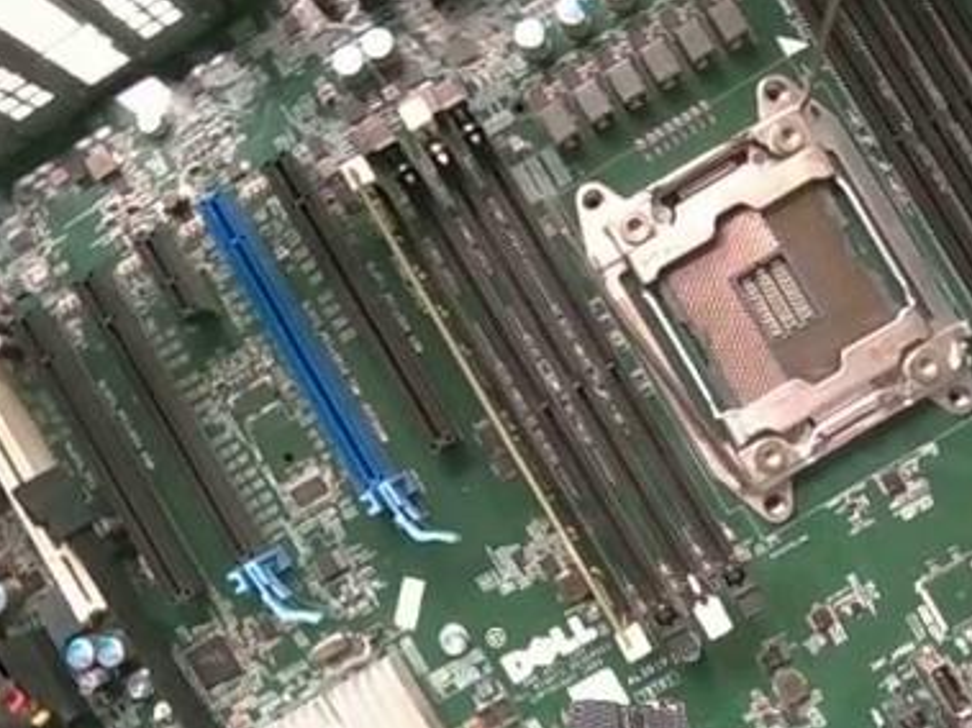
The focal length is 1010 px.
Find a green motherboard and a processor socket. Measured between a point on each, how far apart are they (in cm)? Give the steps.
Green motherboard: at (932, 611), depth ~ 26.9 cm
Processor socket: at (778, 298), depth ~ 26.8 cm
Offset across the image ~ 9.3 cm
Depth offset = 26.9 - 26.8 = 0.1 cm
Distance = sqrt(offset across the image**2 + depth offset**2) = sqrt(9.3**2 + 0.1**2) = 9.3 cm
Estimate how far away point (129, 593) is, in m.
0.27
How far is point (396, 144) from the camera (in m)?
0.26
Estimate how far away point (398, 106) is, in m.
0.28
